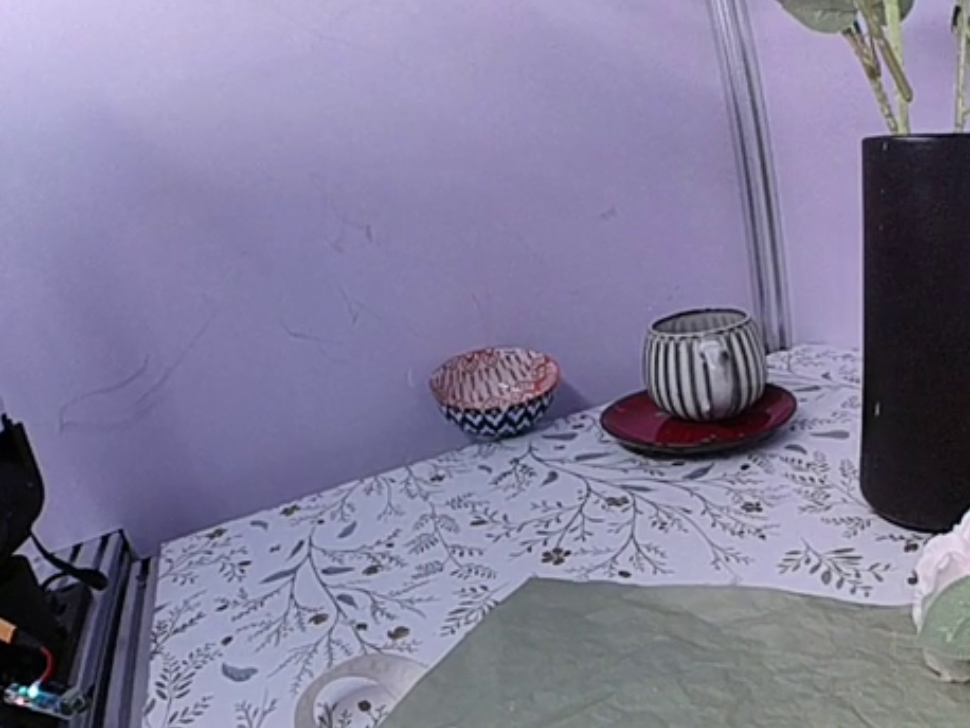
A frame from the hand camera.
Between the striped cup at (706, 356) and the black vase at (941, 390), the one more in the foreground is the black vase.
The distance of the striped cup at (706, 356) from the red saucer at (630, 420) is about 9.9 cm.
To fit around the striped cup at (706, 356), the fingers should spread 9.6 cm.
